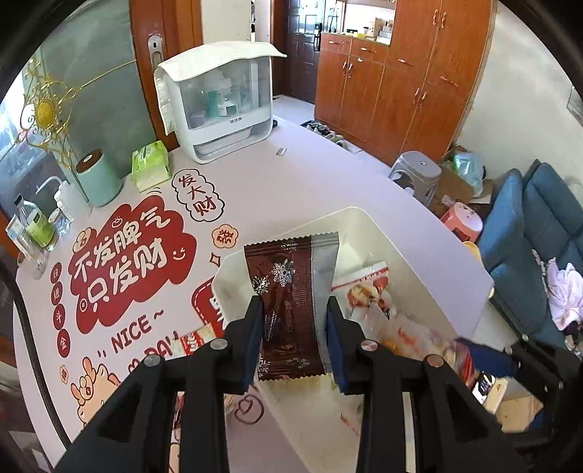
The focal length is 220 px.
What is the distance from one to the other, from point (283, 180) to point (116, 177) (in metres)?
0.46

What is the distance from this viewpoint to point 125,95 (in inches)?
14.85

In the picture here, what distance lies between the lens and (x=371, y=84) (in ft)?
4.51

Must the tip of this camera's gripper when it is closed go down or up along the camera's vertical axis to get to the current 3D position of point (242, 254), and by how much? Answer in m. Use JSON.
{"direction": "up", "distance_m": 0.025}

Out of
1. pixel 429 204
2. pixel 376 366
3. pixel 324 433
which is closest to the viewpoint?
pixel 376 366

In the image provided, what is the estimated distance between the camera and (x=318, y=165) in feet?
1.73

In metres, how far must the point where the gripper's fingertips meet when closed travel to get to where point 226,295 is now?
0.19

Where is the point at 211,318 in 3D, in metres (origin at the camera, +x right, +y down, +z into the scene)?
(-0.120, 0.109, 0.313)

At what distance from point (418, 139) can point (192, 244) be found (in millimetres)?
1732

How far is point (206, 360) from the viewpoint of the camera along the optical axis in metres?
0.07

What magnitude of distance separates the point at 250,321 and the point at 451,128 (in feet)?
5.72

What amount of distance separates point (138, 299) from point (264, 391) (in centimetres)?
27.0

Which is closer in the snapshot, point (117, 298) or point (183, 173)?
point (117, 298)

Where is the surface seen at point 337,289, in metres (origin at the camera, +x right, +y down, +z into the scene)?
(0.066, 0.060, 0.306)

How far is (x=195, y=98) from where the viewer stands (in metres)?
0.38

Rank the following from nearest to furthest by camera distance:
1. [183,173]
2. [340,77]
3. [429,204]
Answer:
[183,173] < [429,204] < [340,77]

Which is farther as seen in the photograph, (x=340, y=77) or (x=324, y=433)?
(x=340, y=77)

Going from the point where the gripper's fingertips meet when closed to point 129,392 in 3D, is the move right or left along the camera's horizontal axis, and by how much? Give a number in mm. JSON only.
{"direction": "left", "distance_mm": 53}

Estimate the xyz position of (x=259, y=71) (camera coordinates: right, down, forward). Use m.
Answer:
(-0.075, -0.427, 0.418)

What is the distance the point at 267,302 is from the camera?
11.7 cm

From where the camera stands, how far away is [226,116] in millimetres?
452

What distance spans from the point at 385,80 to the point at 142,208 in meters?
1.81

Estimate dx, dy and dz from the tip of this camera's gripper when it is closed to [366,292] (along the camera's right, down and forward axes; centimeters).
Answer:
(10.2, 2.6, 15.3)

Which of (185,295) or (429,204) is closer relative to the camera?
(185,295)

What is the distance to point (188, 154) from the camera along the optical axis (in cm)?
50.6

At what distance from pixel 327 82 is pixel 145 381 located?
2.29 metres

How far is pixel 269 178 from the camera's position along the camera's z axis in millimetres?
493
